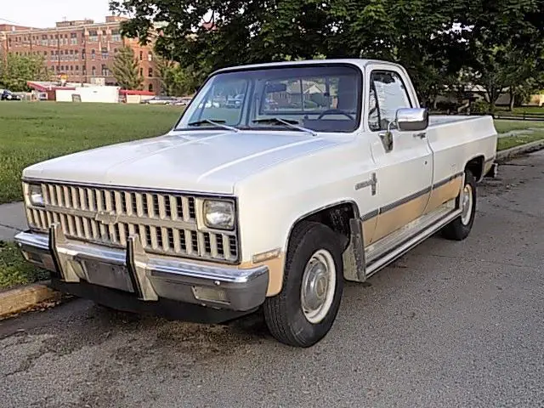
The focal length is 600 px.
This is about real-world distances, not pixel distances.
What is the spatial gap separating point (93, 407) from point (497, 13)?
367 inches

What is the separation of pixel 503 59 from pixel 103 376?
52.3 ft

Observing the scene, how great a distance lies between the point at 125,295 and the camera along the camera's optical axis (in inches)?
145

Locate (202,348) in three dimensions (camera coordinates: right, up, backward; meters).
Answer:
(-0.46, -0.95, -3.94)

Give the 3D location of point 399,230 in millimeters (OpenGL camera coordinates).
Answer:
(1089, -228, -5105)

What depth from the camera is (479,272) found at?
18.4 feet

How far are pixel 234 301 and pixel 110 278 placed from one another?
0.84 metres

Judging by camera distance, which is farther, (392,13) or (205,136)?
(392,13)

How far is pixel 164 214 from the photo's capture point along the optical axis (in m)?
3.39

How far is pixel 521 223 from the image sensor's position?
7.84m

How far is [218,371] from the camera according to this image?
3.61 metres

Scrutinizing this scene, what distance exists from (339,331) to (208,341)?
92cm

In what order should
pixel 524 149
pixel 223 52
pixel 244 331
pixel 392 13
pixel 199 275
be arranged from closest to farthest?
1. pixel 199 275
2. pixel 244 331
3. pixel 392 13
4. pixel 223 52
5. pixel 524 149

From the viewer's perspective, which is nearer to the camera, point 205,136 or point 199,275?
point 199,275

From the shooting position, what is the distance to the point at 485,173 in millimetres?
7398

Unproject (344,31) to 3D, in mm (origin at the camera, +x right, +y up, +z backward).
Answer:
(1270, 3022, -10477)

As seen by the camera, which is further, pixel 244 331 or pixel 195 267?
pixel 244 331

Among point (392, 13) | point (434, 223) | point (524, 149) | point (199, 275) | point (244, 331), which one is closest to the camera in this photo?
point (199, 275)

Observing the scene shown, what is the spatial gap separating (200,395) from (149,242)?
908mm

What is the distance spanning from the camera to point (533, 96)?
216 feet

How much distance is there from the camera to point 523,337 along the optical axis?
4.09m

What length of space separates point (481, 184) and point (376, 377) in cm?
863

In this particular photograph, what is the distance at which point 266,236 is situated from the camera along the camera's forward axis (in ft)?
10.9
